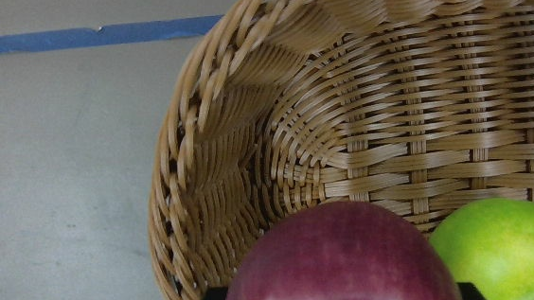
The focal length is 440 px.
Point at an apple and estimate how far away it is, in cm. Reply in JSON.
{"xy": [344, 288], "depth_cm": 11.4}
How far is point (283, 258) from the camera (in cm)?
12.3
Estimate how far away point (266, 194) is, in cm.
24.7
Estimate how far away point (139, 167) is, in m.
0.243
